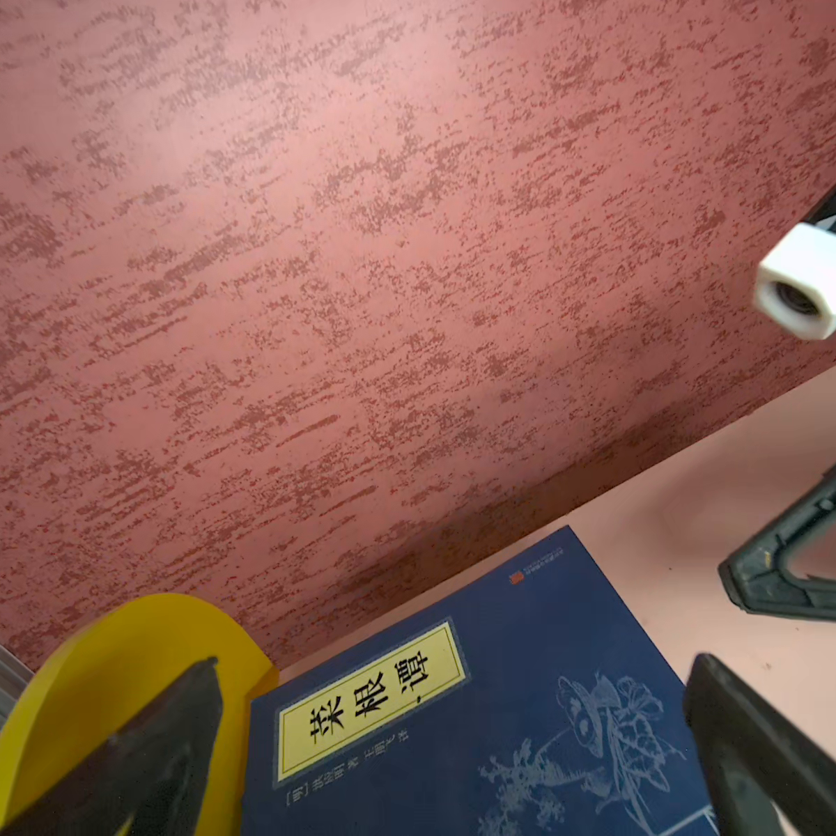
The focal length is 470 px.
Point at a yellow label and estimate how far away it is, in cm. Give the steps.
Location: (418, 671)
Edges: (278, 747), (457, 650)
Size in the image = √((457 − 278)² + (747 − 650)²) = 204 px
Physical size ≈ 9.2 cm
Distance from the camera = focal length × physical size / size in the image = 470 × 9.2 / 204 = 21.2 cm
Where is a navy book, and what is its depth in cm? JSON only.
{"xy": [497, 721], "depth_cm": 19.4}
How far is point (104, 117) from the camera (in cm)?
33.8
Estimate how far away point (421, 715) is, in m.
0.21
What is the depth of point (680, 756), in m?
0.16
